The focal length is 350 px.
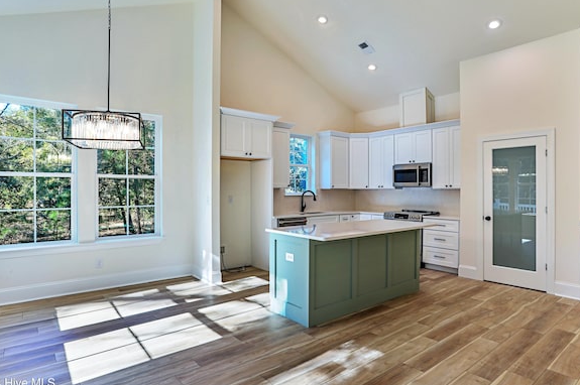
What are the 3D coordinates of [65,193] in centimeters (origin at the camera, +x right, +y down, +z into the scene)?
(-284, 1, 433)

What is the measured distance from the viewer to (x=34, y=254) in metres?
4.05

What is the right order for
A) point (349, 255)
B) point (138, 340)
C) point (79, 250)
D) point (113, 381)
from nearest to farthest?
point (113, 381), point (138, 340), point (349, 255), point (79, 250)

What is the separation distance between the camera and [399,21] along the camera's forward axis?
4.80 metres

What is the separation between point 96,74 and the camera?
4.42 meters

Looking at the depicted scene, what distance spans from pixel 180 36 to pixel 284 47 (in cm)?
190

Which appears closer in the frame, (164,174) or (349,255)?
(349,255)

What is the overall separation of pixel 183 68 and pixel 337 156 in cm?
314

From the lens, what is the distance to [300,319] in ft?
11.2

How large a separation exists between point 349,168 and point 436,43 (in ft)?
8.68

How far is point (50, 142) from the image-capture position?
4227 mm

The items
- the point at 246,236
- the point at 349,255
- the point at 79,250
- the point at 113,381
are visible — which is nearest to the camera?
the point at 113,381

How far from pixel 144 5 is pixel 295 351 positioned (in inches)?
189

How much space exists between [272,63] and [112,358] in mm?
5138

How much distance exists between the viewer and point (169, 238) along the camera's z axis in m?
5.12

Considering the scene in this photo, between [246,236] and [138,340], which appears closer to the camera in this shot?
[138,340]

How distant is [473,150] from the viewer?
497 centimetres

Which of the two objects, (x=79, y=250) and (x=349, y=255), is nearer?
(x=349, y=255)

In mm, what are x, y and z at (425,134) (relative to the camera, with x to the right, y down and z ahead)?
(2305, -992, 5898)

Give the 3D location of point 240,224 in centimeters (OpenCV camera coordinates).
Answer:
(-84, 54, 587)

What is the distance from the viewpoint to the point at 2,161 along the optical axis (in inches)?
155

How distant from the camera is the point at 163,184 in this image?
5.04 metres

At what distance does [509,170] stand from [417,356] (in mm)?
3150
